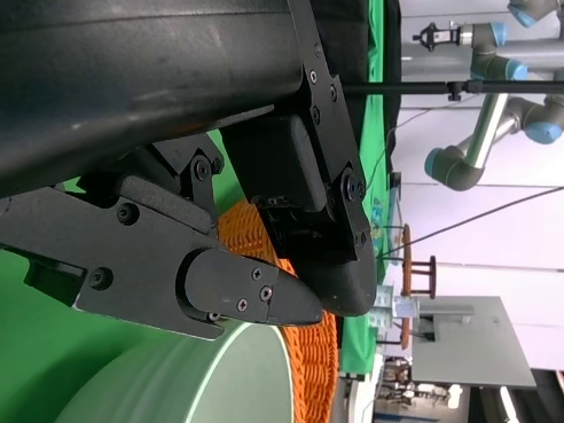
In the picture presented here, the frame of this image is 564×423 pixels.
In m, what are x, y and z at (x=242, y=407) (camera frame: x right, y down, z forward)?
(-0.028, 0.140, 0.321)

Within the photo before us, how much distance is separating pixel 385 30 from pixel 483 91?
0.428m

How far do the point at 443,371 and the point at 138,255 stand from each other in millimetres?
1455

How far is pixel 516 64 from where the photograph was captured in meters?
1.328

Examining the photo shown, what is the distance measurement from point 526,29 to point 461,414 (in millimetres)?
5619

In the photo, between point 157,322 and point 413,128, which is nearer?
point 157,322

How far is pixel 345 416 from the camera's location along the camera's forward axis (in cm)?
116.9

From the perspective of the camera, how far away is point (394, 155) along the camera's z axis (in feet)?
7.098

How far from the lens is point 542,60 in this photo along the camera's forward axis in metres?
1.556

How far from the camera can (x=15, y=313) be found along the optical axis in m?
0.209

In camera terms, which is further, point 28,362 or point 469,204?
point 469,204

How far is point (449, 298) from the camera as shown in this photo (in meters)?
1.697

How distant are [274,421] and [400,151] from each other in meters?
1.963

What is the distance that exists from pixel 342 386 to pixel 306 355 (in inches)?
26.35

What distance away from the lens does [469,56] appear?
1616 mm

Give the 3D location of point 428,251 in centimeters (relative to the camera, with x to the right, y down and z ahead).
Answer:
(74.0, 20.3, 221.6)

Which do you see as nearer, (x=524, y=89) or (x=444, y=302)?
(x=524, y=89)

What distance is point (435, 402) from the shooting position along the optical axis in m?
5.975

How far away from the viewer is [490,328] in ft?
4.981

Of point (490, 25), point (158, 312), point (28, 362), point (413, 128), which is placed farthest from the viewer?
point (413, 128)

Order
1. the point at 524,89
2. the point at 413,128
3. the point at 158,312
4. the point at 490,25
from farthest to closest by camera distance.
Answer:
the point at 413,128 → the point at 490,25 → the point at 524,89 → the point at 158,312

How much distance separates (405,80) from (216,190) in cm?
151.5

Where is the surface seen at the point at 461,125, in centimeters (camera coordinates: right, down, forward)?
(82.1, -39.4, 199.3)
